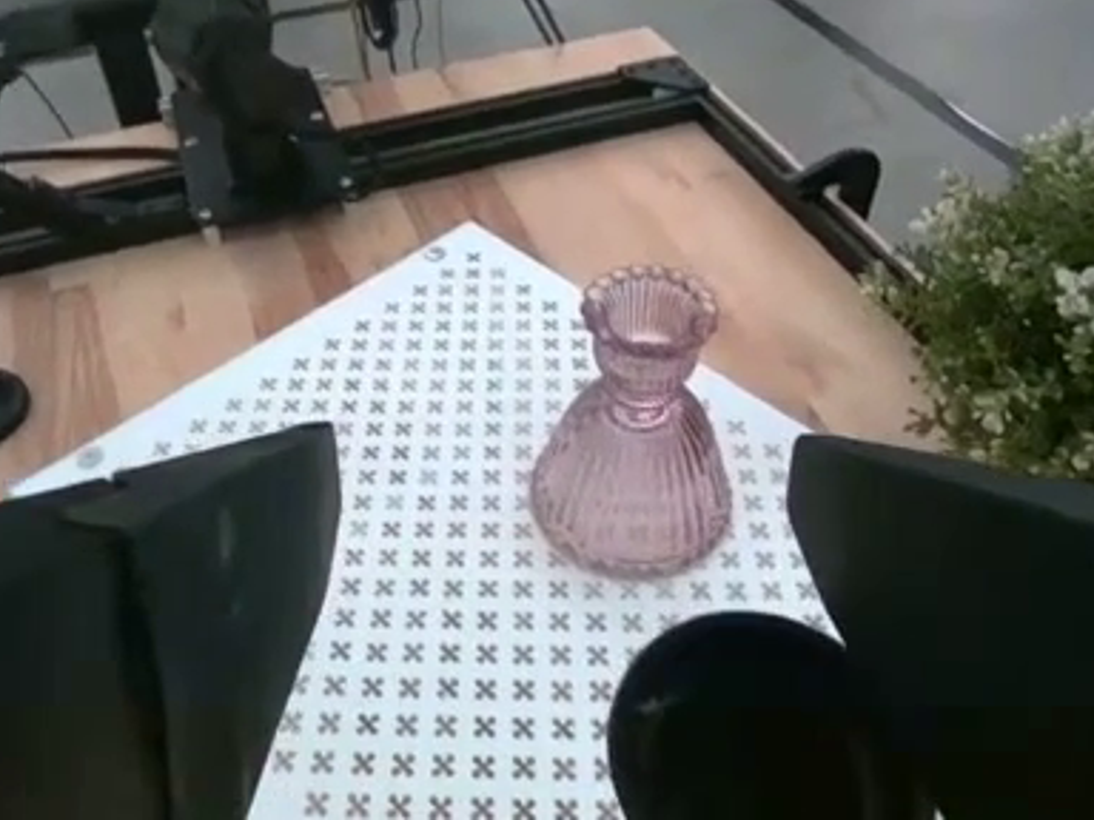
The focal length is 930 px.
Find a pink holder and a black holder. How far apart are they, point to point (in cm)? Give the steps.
Pink holder: pixel (631, 437), depth ≈ 28.2 cm
Black holder: pixel (736, 713), depth ≈ 10.2 cm
Gap across the image ≈ 1.8 cm
Depth gap = 28.2 − 10.2 = 18.0 cm
Straight-line distance = √(gap across the image² + depth gap²) = √(1.8² + 18.0²) = 18.1 cm
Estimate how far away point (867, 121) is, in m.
2.604
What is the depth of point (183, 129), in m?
0.760
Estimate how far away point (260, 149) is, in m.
0.701
